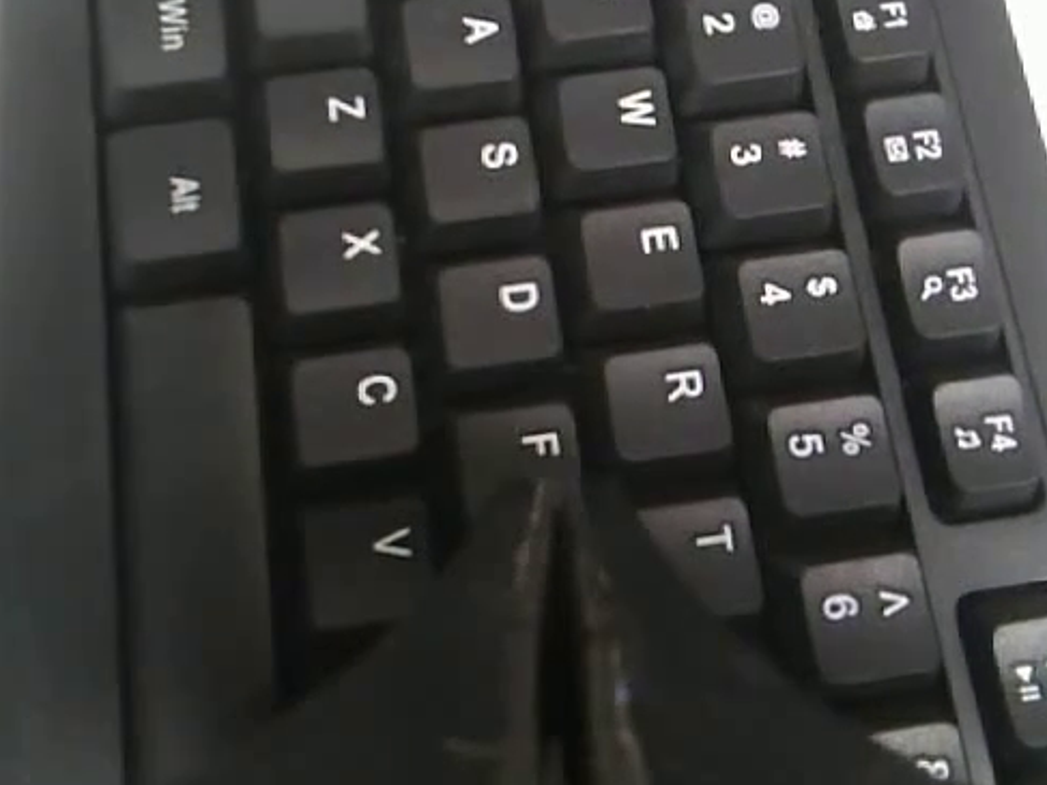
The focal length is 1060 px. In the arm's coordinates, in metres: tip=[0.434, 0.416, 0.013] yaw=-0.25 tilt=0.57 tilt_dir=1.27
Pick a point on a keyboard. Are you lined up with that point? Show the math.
Keyboard: pixel (424, 175)
Where the gripper would land: (556, 611)
Gap right in the picture ≈ -0.017 m
Gap up in the picture ≈ 0.054 m
Picture right, in the arm's axes = (cos(yaw), sin(yaw)) = (cos(-0.25), sin(-0.25)) = (0.969, -0.247)
Picture up, in the arm's axes = (-sin(yaw), cos(yaw)) = (0.247, 0.969)
Move = gap right * picture right + gap up * picture up = -0.017 * (0.969, -0.247) + 0.054 * (0.247, 0.969) = (-0.003, 0.057) m
New position = tip + move = (0.434, 0.416) + (-0.003, 0.057) = (0.431, 0.473) m
Distance to move = sqrt((-0.003)^2 + 0.057^2) = 0.057 m
Lined up (within 0.02 m)? 0.057 >= 0.02, so no
